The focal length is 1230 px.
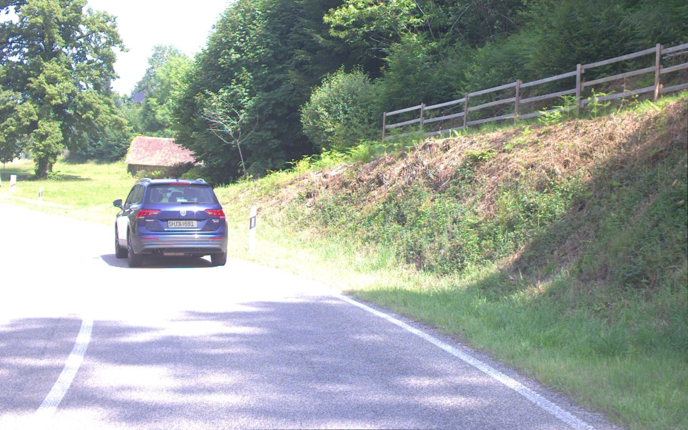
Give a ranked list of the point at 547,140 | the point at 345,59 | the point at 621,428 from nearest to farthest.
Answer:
the point at 621,428 < the point at 547,140 < the point at 345,59

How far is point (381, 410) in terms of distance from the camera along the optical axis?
8.43 m

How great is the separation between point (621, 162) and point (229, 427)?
38.4 feet

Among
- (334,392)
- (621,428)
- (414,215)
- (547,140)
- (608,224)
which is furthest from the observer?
(414,215)

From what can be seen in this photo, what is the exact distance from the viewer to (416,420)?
797 centimetres

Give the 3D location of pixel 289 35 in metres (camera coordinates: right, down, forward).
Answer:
(-2.26, -7.57, 53.49)

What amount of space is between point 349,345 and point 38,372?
3.09m

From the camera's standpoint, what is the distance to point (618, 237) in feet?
52.2

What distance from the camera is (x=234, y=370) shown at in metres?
10.1

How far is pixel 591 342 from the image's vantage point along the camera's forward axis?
36.1 feet

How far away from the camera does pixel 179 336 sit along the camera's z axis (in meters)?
12.5

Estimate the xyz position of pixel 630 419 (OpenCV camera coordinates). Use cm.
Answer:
(184, 132, 782)

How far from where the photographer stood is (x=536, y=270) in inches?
714

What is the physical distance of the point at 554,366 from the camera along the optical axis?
31.9 ft

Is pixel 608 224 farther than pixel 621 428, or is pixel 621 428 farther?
pixel 608 224

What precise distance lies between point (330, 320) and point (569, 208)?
6274 mm

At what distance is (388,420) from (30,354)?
14.7 feet

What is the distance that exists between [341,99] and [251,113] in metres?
10.1

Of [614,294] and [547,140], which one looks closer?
[614,294]

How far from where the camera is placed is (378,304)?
1591cm

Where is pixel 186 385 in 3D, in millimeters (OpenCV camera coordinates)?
(-1206, 1349, 9564)

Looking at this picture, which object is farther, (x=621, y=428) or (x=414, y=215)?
(x=414, y=215)

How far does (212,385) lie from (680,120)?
11424mm
